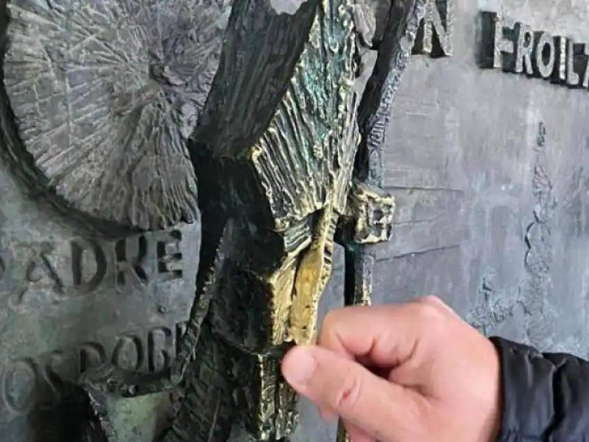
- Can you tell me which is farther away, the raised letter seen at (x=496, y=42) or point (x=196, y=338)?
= raised letter seen at (x=496, y=42)
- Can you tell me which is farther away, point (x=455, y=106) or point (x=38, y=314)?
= point (x=455, y=106)
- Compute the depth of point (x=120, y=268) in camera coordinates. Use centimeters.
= 87.2
